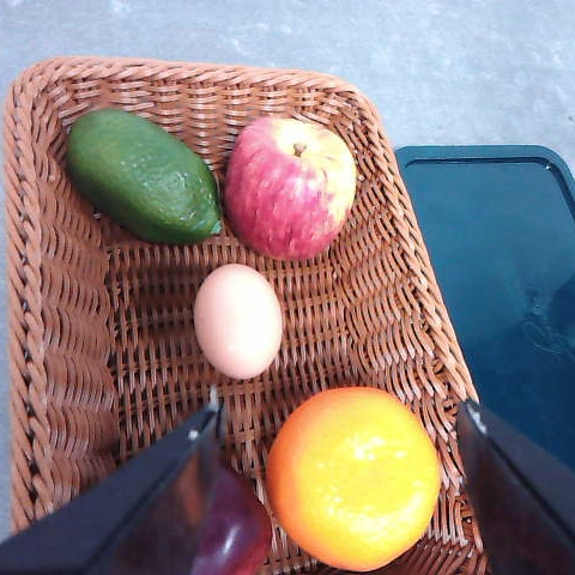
> is the egg thinner than 9 centimetres across
Yes.
> What depth does the camera see the egg at?
Approximately 26.1 centimetres.
